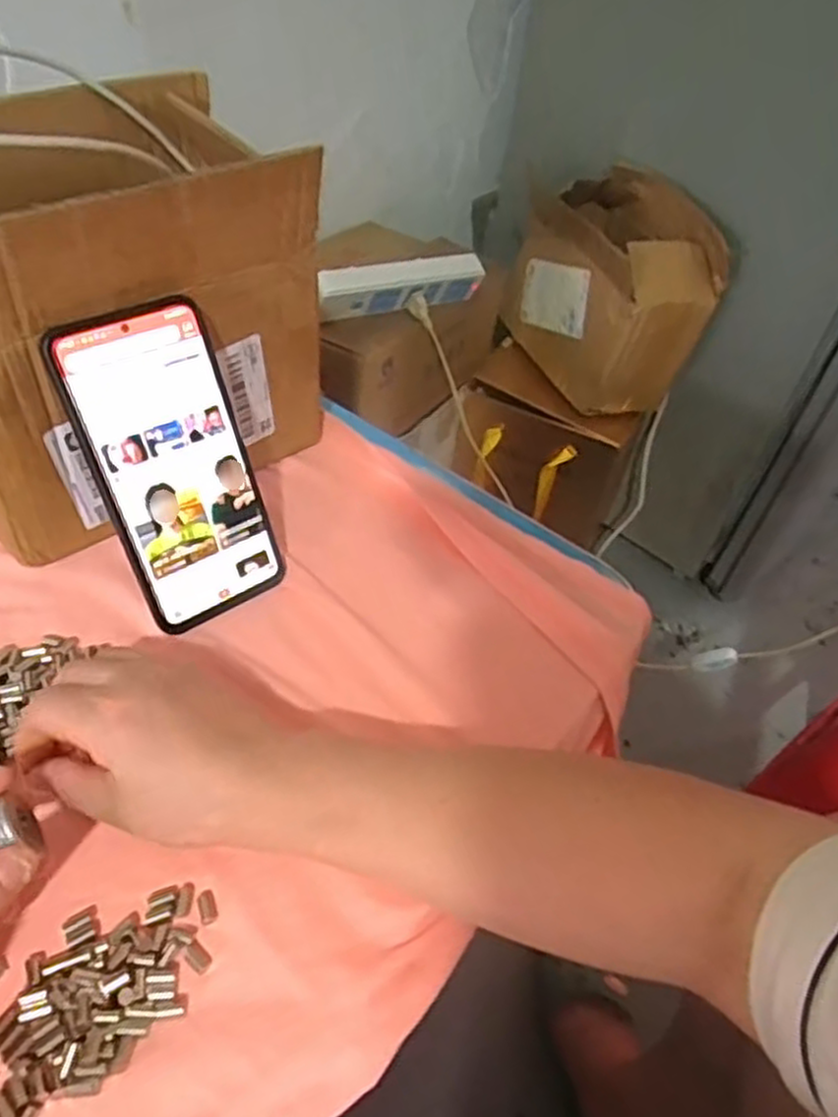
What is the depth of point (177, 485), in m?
0.387
